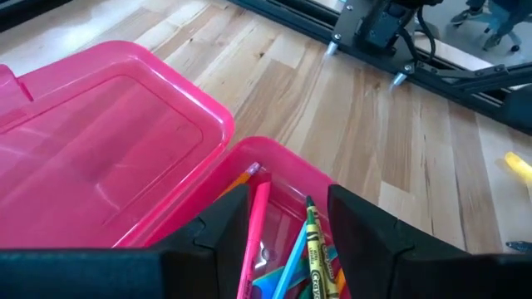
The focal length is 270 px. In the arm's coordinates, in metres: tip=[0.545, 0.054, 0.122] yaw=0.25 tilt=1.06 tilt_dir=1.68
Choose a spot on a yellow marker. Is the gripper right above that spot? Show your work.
Yellow marker: pixel (329, 277)
Spot straight below the gripper: (244, 275)
Gap right in the image ≈ 0.059 m
Gap up in the image ≈ -0.002 m
Image right, in the arm's axes = (cos(yaw), sin(yaw)) = (cos(0.25), sin(0.25)) = (0.969, 0.247)
Image up, in the arm's axes = (-sin(yaw), cos(yaw)) = (-0.247, 0.969)
Move = gap right × image right + gap up × image up = 0.059 × (0.969, 0.247) + (-0.002) × (-0.247, 0.969) = (0.058, 0.013) m
New position = tip + move = (0.545, 0.054) + (0.058, 0.013) = (0.603, 0.067) m
Distance to move = √(0.058² + 0.013²) = 0.059 m
Lined up (within 0.02 m)? 0.059 ≥ 0.02, so no
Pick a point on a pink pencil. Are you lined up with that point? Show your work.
Pink pencil: pixel (263, 189)
Spot straight below the gripper: (244, 275)
Gap right in the image ≈ 0.010 m
Gap up in the image ≈ 0.064 m
Image right, in the arm's axes = (cos(yaw), sin(yaw)) = (cos(0.25), sin(0.25)) = (0.969, 0.247)
Image up, in the arm's axes = (-sin(yaw), cos(yaw)) = (-0.247, 0.969)
Move = gap right × image right + gap up × image up = 0.010 × (0.969, 0.247) + 0.064 × (-0.247, 0.969) = (-0.006, 0.064) m
New position = tip + move = (0.545, 0.054) + (-0.006, 0.064) = (0.539, 0.118) m
Distance to move = √((-0.006)² + 0.064²) = 0.064 m
Lined up (within 0.02 m)? 0.064 ≥ 0.02, so no
